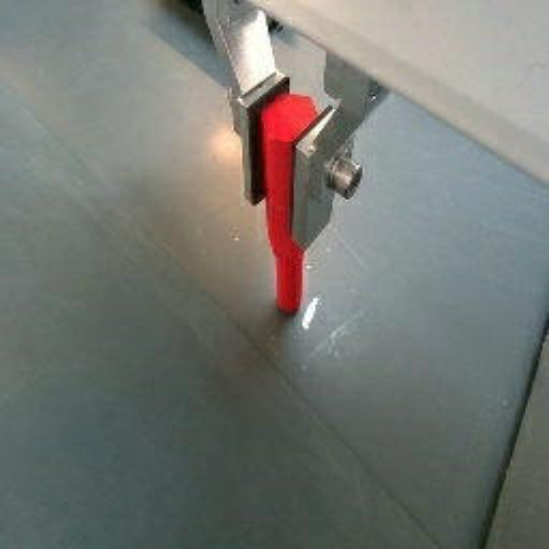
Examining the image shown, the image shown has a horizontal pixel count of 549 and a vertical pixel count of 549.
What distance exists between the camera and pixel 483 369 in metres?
0.19

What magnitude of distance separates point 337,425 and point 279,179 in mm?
107

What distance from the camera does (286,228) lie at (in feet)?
0.50

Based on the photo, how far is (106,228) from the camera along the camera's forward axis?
19.3cm

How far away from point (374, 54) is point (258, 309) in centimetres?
14.7

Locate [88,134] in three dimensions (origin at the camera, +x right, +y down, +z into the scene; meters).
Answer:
(-0.140, -0.082, 0.258)

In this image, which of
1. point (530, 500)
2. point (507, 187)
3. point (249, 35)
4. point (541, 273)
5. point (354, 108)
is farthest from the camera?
point (507, 187)

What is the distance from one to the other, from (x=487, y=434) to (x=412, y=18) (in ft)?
0.59

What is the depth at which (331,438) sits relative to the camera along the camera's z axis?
0.547ft

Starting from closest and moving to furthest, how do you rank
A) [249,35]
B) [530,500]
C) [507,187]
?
[249,35], [530,500], [507,187]

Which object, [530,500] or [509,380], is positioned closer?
[530,500]

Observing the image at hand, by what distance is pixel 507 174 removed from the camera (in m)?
0.25

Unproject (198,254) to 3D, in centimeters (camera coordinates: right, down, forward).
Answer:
(-4.6, -1.0, 21.9)

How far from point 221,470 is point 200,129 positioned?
7.94 inches

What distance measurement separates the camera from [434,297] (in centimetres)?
21.1

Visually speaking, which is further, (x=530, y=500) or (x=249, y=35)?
(x=530, y=500)

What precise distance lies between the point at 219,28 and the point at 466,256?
19.2cm

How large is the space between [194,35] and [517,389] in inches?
12.82

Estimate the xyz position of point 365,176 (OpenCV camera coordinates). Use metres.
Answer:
(0.072, -0.054, 0.248)

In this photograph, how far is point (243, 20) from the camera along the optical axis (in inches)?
4.77

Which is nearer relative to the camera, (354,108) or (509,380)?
(354,108)

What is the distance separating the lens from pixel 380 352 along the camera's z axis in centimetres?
19.7

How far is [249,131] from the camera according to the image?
0.13 metres
